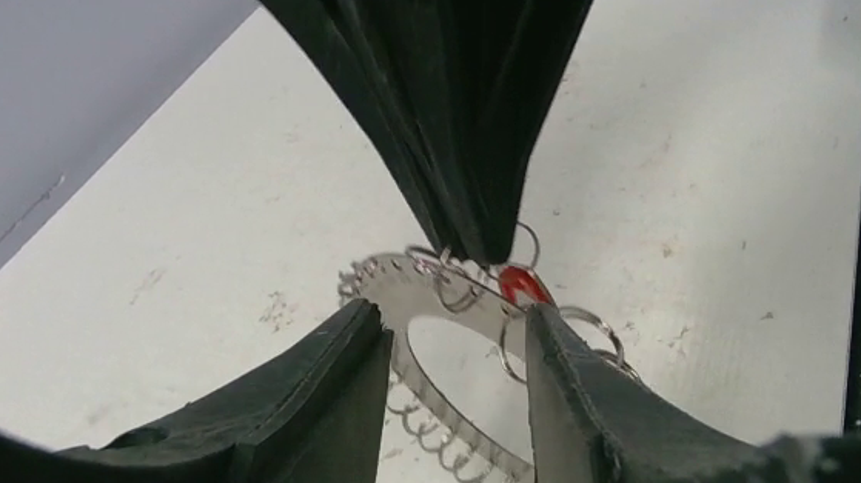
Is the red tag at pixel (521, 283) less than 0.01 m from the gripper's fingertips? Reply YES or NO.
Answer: NO
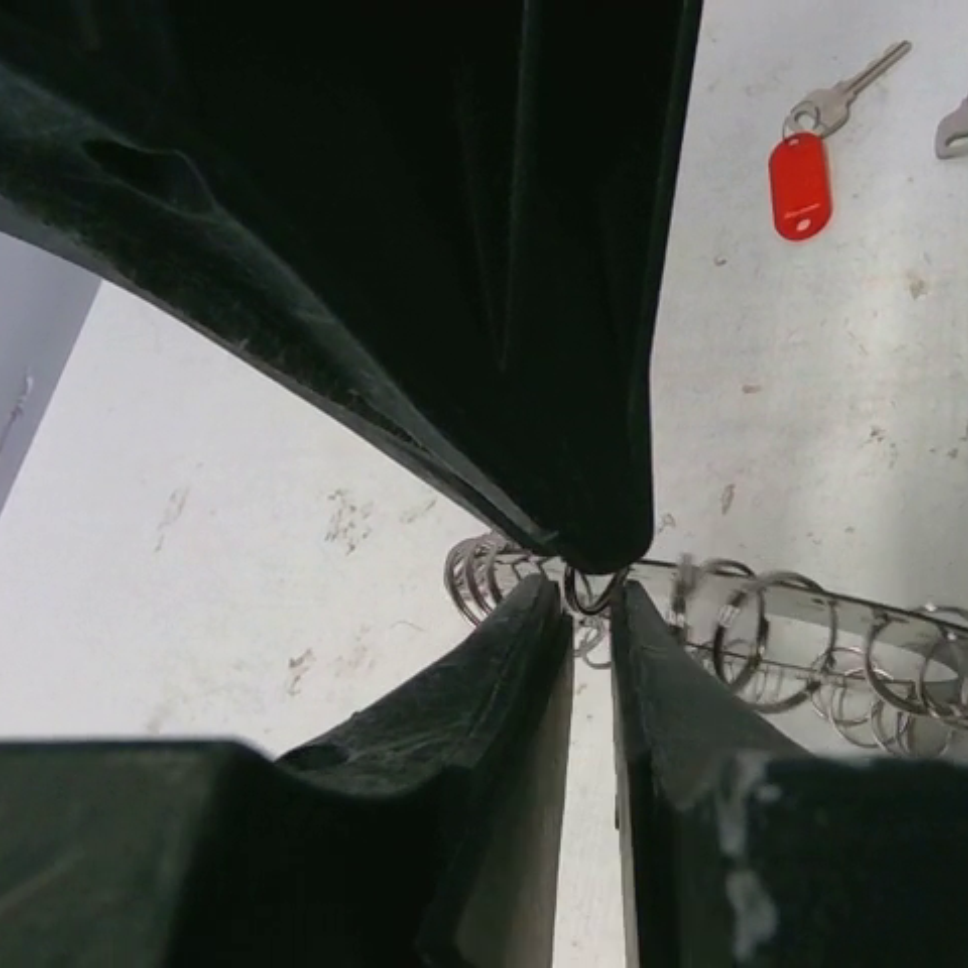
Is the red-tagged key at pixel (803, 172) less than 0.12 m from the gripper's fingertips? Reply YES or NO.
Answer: NO
